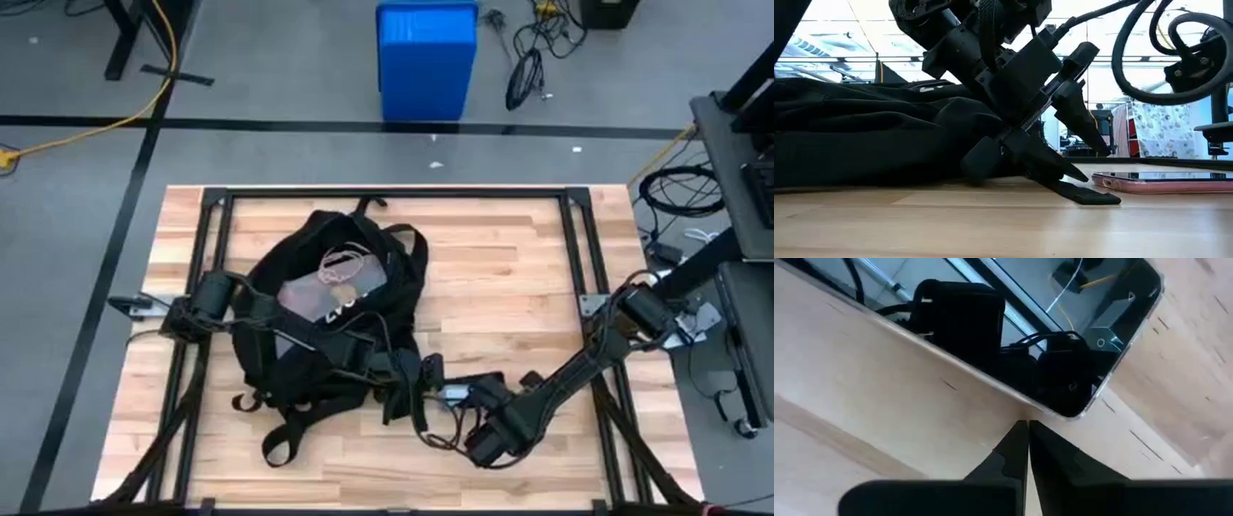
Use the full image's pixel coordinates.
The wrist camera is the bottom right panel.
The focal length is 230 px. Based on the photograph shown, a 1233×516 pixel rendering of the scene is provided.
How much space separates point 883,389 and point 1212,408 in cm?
17.3

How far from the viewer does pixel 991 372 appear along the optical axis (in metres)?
0.099

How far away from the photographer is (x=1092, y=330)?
0.335 feet

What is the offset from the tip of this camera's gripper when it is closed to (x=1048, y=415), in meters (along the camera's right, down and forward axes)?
(0.010, -0.006, 0.002)

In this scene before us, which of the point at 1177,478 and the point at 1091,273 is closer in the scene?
the point at 1091,273

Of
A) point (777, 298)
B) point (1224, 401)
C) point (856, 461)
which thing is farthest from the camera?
point (1224, 401)

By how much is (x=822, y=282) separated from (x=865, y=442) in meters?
0.065

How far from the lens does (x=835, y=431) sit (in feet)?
0.319

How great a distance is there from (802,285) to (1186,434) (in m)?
0.195

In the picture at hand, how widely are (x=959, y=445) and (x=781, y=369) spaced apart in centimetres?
7.6

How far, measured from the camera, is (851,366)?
0.300ft

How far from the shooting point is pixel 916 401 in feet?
0.325

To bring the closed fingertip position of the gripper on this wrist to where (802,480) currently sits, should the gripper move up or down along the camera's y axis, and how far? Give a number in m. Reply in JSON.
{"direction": "down", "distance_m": 0.022}

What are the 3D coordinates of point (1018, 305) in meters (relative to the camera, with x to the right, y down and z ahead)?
(0.006, -0.034, 0.094)

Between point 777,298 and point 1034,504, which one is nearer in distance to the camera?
point 777,298

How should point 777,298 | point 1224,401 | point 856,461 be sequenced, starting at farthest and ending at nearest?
1. point 1224,401
2. point 856,461
3. point 777,298

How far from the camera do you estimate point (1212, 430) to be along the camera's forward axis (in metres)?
0.135

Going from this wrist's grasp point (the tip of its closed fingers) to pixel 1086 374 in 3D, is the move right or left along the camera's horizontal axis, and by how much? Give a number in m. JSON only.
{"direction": "right", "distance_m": 0.027}

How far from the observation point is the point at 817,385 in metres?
0.091

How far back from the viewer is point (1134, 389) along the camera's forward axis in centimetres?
11.7

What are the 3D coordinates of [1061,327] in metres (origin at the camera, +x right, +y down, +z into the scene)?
(0.024, -0.026, 0.100)

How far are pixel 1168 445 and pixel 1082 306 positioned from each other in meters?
0.097

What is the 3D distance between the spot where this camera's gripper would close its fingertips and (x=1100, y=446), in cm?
4.4

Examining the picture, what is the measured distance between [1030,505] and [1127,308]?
4.31 inches

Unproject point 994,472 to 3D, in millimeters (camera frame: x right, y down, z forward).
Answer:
(-3, 22, 60)

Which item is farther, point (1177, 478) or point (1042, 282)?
point (1177, 478)

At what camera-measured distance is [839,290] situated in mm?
83
